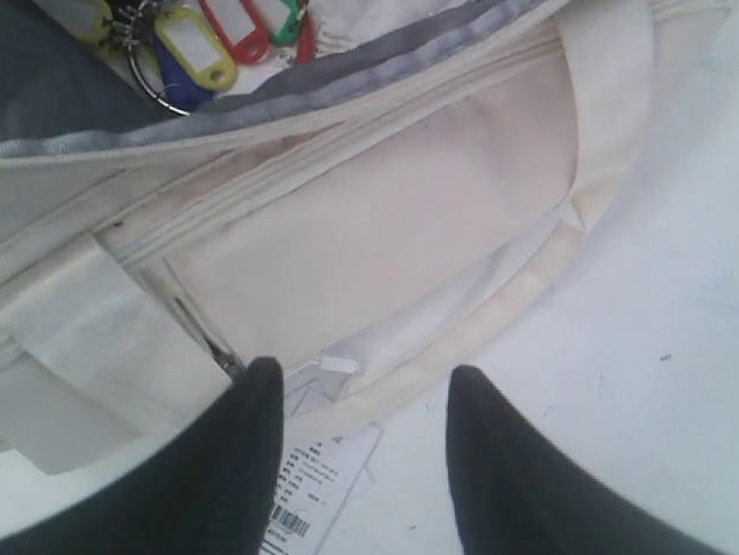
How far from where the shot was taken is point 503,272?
35.3 centimetres

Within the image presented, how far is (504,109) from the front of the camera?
0.259 meters

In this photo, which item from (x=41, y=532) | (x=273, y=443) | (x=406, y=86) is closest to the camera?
(x=41, y=532)

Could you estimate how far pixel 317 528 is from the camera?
336 millimetres

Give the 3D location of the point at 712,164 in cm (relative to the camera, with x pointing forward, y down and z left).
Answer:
(36.0, -7.1, -21.4)

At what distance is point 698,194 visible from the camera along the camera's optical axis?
0.359 metres

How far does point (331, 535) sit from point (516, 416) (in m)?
0.272

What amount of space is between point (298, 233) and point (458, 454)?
14.1cm

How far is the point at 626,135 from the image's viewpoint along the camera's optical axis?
0.257m

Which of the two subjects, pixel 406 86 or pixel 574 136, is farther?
pixel 574 136

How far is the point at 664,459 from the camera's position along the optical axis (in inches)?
13.74

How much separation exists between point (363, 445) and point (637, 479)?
16.3 cm

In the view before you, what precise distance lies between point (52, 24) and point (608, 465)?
14.54 inches

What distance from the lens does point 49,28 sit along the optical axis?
0.801 feet

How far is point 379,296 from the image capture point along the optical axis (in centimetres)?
28.6

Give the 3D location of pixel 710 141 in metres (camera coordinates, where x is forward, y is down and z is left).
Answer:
(0.361, -0.085, -0.213)

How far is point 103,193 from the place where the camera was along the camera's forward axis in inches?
8.22

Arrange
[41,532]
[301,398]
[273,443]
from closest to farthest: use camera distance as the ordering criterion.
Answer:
[41,532], [273,443], [301,398]

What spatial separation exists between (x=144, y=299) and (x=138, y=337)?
0.055ft

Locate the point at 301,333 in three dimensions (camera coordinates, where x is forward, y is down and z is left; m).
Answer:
(0.274, 0.026, 0.032)

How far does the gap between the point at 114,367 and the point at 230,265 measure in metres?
0.058

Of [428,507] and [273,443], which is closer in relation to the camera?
[273,443]

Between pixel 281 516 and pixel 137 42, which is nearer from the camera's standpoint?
pixel 137 42
